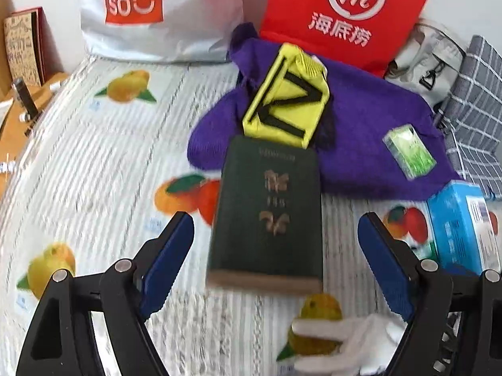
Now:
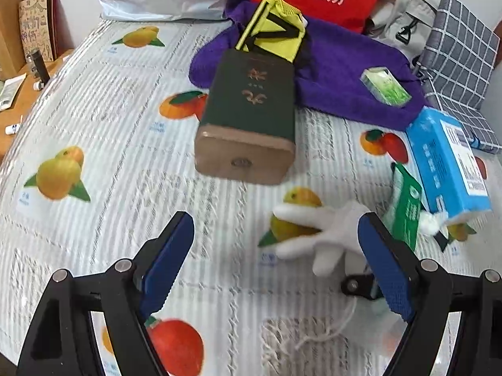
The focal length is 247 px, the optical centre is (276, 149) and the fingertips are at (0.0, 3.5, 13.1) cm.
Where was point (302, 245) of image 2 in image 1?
[320, 366]
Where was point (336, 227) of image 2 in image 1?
[354, 351]
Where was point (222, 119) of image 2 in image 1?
[237, 262]
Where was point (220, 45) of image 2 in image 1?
[224, 114]
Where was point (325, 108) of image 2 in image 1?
[346, 187]
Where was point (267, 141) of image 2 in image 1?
[291, 284]
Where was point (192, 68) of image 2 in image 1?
[190, 147]
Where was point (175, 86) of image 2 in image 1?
[170, 166]
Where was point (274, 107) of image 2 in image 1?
[298, 229]
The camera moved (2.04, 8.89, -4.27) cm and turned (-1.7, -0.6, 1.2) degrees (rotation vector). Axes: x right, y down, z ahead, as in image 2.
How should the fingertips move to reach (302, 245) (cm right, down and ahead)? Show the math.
Match in image 1: (320, 366)
Lens distortion: too large to triangulate
Depth: about 17.8 cm
Right of the camera: about 2.0 cm
Down from the camera: about 7.3 cm
From the fingertips = (right, down, depth) - fingertips = (2.0, 7.3, 17.8) - (0.0, 3.5, 13.1) = (2.0, 3.8, 4.7) cm
If I closed now, would that point be between the fingertips? no
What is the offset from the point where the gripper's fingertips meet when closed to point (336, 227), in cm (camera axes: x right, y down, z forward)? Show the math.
Match in image 1: (354, 351)
Lens distortion: too large to triangulate
Depth: about 18.7 cm
Right of the camera: about 4.9 cm
Down from the camera: about 6.2 cm
From the fingertips = (right, down, depth) - fingertips = (4.9, 6.2, 18.7) - (0.0, 3.5, 13.1) = (4.9, 2.7, 5.6) cm
If I closed now, would that point be between the fingertips? no
